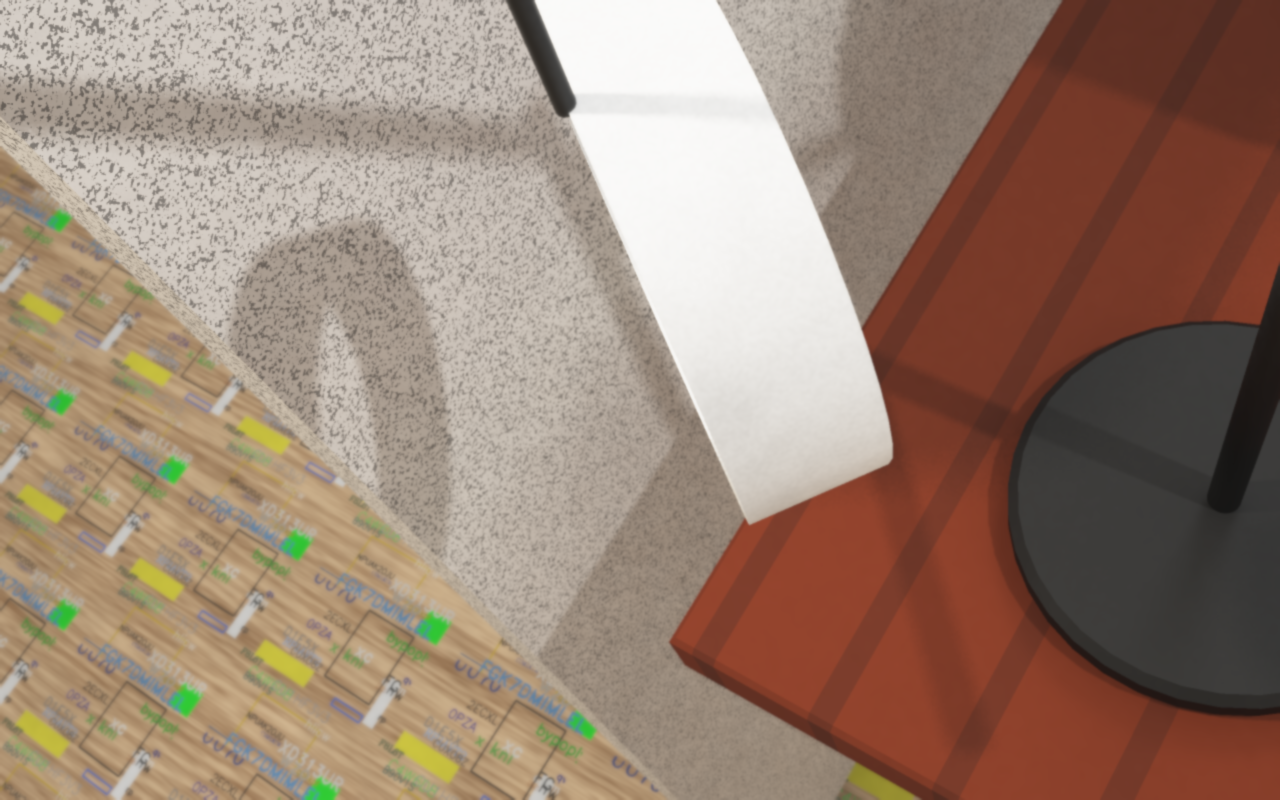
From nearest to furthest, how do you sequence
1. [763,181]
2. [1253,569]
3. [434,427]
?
[763,181]
[1253,569]
[434,427]

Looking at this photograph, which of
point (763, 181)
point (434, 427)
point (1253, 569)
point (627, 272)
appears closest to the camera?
point (763, 181)

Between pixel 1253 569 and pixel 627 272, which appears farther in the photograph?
pixel 627 272

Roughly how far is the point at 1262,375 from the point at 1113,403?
9.7 centimetres

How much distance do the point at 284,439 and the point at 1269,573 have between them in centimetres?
134.5

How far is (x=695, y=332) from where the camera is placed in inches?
7.36

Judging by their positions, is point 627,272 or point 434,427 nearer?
point 434,427

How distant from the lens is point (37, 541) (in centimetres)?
163.0

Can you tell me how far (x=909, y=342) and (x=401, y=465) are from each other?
0.568ft

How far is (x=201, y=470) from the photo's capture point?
1.623 meters

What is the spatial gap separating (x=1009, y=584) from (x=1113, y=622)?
0.116ft

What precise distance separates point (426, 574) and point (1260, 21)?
1.136m

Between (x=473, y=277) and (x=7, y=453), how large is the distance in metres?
1.426

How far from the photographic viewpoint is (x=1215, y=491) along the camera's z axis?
40.5cm

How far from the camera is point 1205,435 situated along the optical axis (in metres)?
0.424

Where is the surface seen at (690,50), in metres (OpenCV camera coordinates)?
(0.007, -0.046, 0.188)

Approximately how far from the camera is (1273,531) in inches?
16.03

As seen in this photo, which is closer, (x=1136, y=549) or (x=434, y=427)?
(x=1136, y=549)

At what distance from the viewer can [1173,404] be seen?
431 millimetres

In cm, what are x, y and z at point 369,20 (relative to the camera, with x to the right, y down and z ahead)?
(-7.0, -9.8, 36.9)

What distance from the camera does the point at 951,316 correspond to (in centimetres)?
47.7

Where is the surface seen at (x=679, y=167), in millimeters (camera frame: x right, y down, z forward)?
(5, -30, 184)

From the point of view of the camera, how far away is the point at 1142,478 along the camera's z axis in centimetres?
42.3
